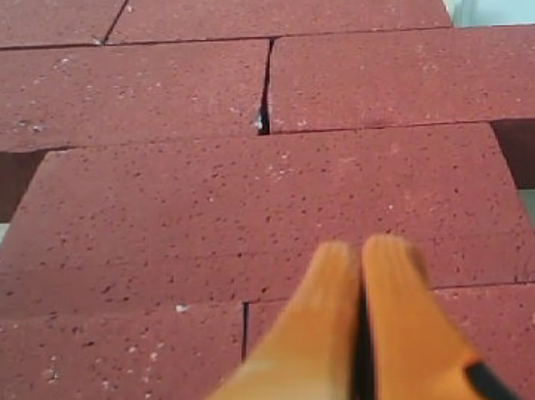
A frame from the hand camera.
Is the dark-red speckled rectangular brick located at (214, 220) left or right of the gripper, and by how much?
=> left: 68mm
After going 80mm forward, am I still short of the dark-red speckled rectangular brick located at (214, 220)?
=> yes
